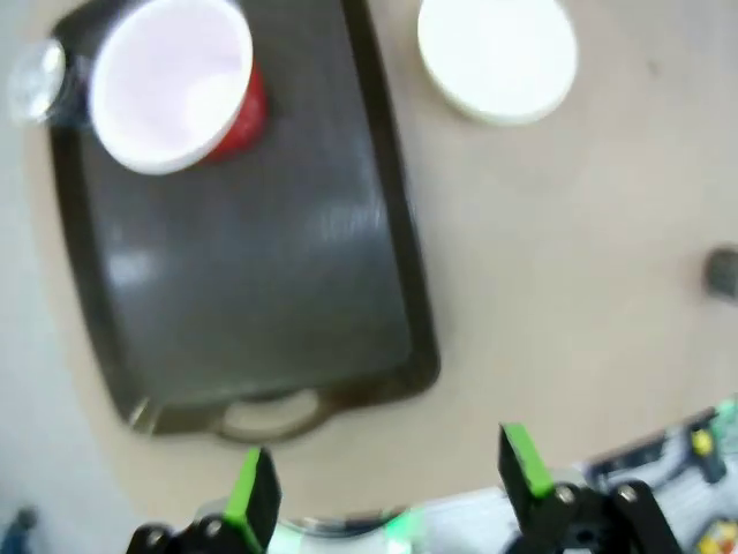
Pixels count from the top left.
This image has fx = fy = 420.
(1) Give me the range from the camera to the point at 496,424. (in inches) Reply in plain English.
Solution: Approximately 13 inches.
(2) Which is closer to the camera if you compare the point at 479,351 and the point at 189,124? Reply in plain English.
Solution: It's the point at 189,124.
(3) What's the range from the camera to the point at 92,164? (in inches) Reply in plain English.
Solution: Depth: 12 inches.
